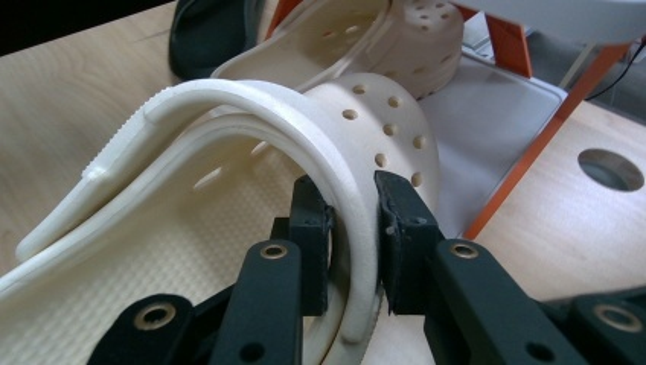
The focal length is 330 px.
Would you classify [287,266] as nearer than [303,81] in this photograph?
Yes

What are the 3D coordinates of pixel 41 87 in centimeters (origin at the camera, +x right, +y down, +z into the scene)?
(-29.3, -9.9, 34.3)

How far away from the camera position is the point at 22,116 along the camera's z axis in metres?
0.315

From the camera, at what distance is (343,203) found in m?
0.086

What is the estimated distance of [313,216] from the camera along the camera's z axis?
8.2 cm

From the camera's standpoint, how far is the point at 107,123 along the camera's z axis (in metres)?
0.310

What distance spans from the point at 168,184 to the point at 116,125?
0.223 metres

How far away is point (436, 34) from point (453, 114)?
0.249 feet

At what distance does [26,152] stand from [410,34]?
342 mm

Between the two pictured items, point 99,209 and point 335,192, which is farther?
point 99,209

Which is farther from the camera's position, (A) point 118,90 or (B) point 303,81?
(A) point 118,90

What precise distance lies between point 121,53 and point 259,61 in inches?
8.59

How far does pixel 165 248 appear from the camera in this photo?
16.1cm

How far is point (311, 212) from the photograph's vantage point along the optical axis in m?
0.084

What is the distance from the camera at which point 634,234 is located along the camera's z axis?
0.244 meters

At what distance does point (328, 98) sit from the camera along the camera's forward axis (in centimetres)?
18.4

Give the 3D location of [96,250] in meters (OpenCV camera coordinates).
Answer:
(-0.092, 0.028, 0.134)

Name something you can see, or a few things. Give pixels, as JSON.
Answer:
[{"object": "unmarked cream clog", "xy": [229, 152]}]
